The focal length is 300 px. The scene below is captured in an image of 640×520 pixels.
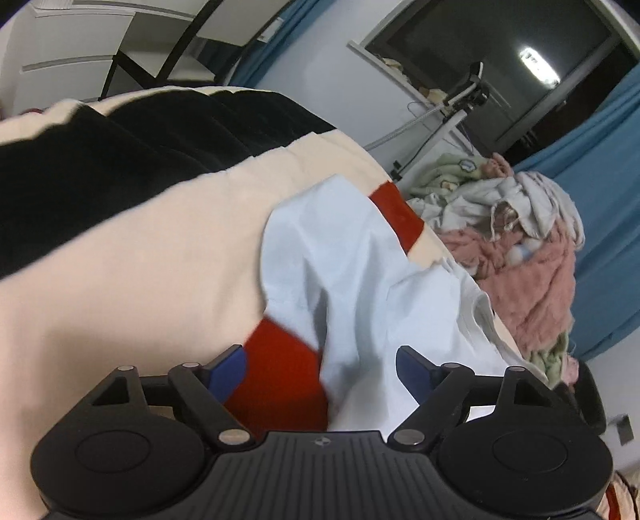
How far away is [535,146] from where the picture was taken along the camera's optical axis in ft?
3.78

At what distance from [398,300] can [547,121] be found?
1.62 m

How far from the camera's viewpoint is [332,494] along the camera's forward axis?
0.146ft

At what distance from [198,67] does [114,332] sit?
1.28 meters

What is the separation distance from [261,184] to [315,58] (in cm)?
147.8

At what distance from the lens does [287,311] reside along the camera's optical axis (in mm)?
178

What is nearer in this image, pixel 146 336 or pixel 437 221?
pixel 146 336

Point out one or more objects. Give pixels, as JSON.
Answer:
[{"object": "shirt", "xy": [360, 280]}]

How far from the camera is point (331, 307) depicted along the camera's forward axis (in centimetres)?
18.6

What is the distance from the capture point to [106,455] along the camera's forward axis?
43 mm

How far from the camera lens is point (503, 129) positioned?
3.872ft

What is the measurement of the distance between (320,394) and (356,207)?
0.551ft

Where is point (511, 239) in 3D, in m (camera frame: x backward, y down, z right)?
(-0.910, -0.140, 0.685)

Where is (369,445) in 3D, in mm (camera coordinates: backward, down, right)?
(-58, 37, 11)

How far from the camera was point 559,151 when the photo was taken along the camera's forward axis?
96.5cm

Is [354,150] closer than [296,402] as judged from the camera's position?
No

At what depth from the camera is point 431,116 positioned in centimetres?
106.9

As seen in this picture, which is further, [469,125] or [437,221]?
[469,125]
